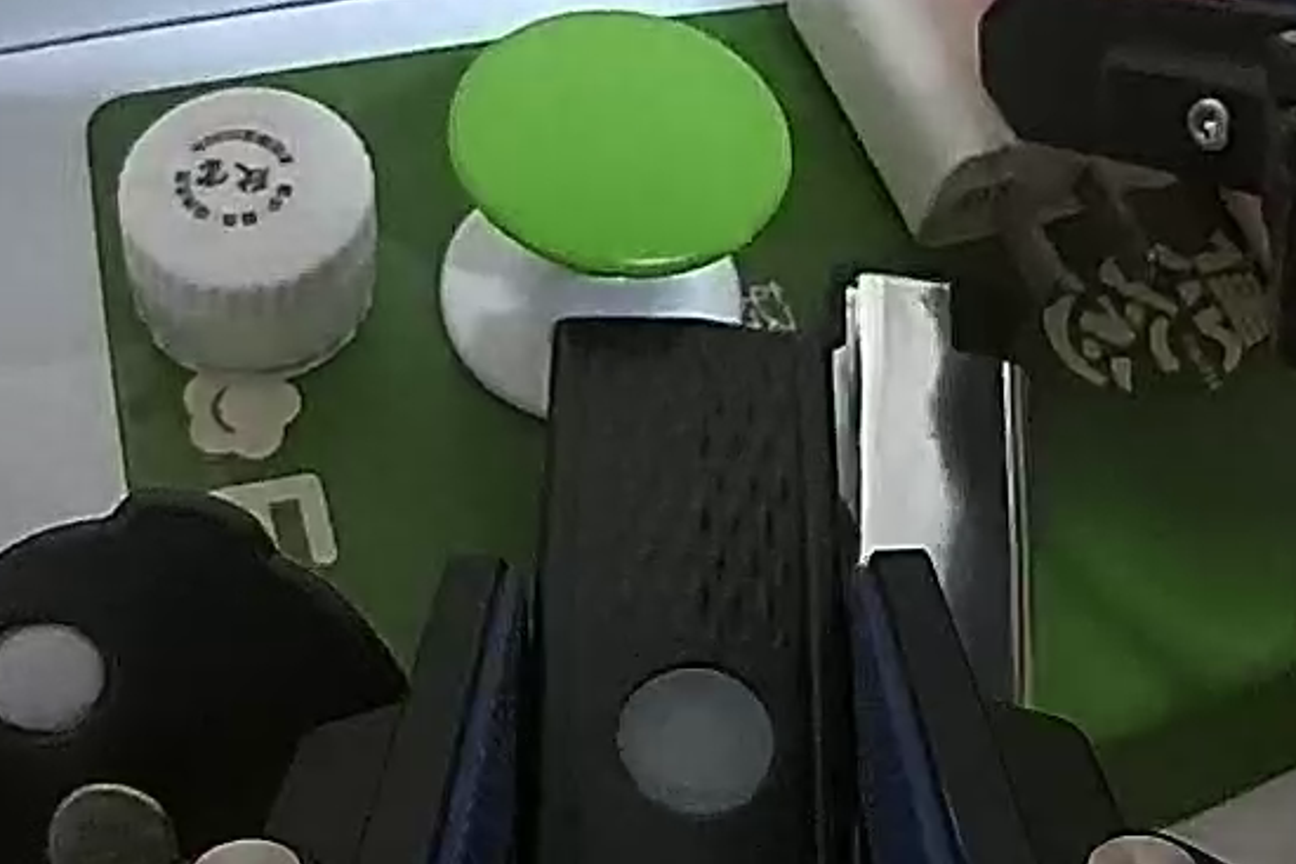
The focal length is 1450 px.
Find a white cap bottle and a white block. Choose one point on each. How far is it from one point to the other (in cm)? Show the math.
White cap bottle: at (250, 213), depth ≈ 14.0 cm
White block: at (898, 31), depth ≈ 17.0 cm
Difference across the image ≈ 7.2 cm
Depth difference = 17.0 - 14.0 = 3.0 cm
Total distance = sqrt(difference across the image^2 + depth difference^2) = sqrt(7.2^2 + 3.0^2) = 7.8 cm
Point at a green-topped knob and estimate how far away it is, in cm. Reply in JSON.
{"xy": [623, 158], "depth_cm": 13.8}
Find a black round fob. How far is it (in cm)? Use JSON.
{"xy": [135, 700], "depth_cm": 10.4}
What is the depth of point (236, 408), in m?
0.147
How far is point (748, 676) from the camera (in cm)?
10.6
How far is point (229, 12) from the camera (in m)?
0.178
